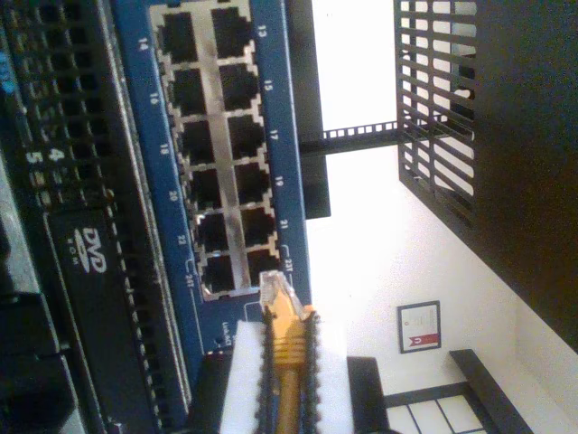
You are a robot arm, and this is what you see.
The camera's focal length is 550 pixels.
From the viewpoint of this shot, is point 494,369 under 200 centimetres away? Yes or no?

No.

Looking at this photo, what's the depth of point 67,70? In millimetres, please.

135

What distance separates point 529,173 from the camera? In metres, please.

0.338

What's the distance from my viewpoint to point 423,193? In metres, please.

0.559

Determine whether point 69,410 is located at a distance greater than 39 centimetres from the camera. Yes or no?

No.

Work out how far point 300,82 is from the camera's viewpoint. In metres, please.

2.747

